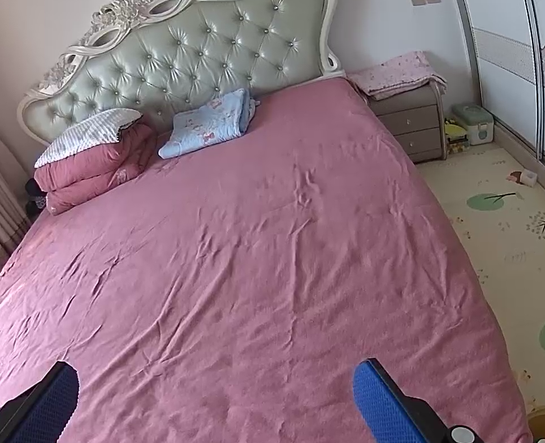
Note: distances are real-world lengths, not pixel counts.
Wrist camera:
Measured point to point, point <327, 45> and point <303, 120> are 2 ft apart.
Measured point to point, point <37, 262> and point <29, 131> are 4 ft apart.
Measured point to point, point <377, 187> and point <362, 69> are 4 ft apart.
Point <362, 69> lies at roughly 6 ft from the camera.
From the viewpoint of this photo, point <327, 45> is 6 ft away.
